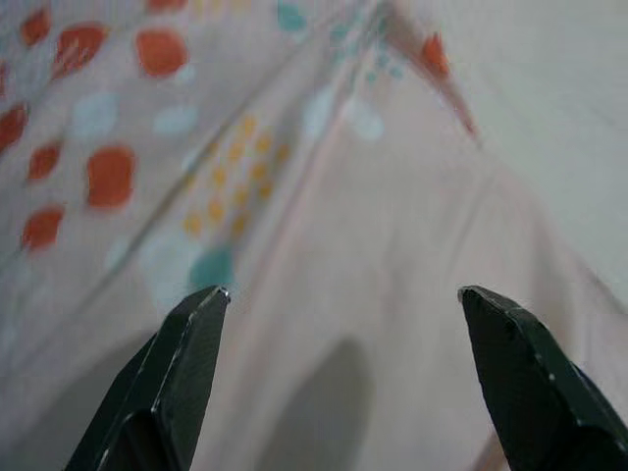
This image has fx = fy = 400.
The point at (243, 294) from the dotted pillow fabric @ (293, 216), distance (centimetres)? 3.4 cm
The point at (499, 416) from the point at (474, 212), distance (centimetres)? 10.1 cm
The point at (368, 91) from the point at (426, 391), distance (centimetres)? 13.1 cm
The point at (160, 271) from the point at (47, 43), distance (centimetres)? 13.3 cm
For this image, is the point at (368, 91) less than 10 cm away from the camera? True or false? false
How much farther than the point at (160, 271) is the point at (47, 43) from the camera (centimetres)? 5.2 cm
